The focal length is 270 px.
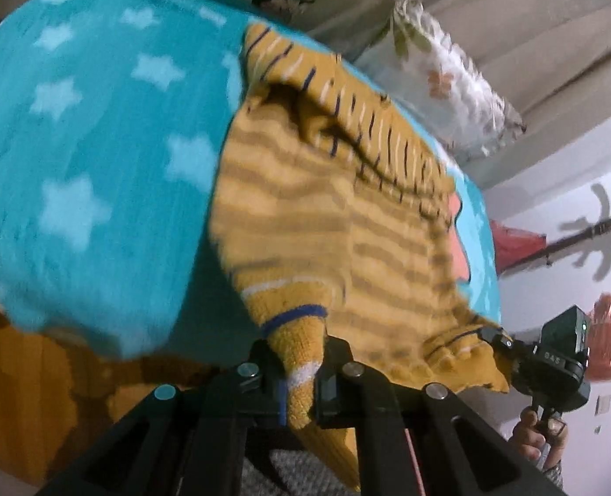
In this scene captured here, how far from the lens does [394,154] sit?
1.231ft

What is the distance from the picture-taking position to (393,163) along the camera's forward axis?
1.183ft

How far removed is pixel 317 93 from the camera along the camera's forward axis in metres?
0.283

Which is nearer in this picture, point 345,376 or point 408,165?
point 345,376

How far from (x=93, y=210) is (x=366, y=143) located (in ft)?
1.029

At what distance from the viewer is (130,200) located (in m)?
0.154

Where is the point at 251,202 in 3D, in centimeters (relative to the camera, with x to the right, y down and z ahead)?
(-4.3, -3.6, 20.9)

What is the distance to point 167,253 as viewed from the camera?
162 mm

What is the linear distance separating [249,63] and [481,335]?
0.405 m

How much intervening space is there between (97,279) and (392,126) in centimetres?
45.4

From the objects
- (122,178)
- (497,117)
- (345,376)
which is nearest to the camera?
(345,376)

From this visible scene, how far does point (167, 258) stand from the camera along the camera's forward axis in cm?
16.1

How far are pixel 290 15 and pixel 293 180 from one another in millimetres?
381

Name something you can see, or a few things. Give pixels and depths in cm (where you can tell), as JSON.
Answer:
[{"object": "mustard striped knit sweater", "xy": [326, 224]}, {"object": "teal star-patterned blanket", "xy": [85, 149], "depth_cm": 13.8}]

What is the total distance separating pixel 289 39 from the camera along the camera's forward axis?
0.326 meters

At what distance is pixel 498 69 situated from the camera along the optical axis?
40.7 cm

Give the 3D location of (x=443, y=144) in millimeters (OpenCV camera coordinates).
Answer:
(367, -273, 615)

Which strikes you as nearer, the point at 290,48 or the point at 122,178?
the point at 122,178
